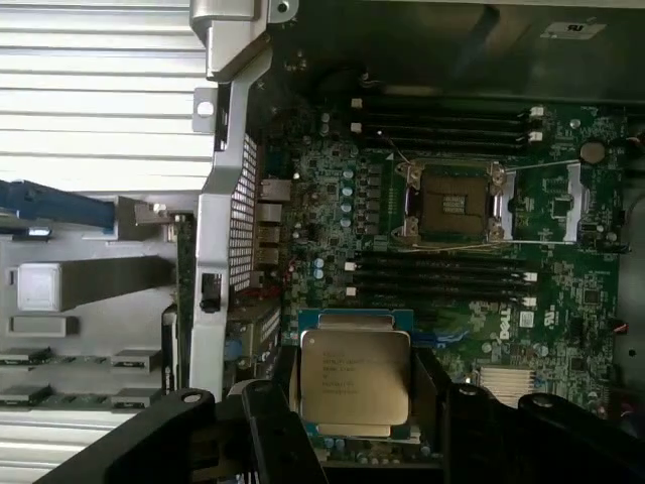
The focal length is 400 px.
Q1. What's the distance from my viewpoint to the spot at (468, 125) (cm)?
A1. 33.8 cm.

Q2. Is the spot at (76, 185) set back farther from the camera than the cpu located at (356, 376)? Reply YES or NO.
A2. YES.

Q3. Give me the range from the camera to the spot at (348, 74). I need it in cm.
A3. 31.4 cm.

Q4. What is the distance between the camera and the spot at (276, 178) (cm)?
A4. 32.4 cm.

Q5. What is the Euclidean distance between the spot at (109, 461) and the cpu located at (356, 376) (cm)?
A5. 8.2 cm.

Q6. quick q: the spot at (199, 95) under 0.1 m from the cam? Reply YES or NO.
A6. NO.

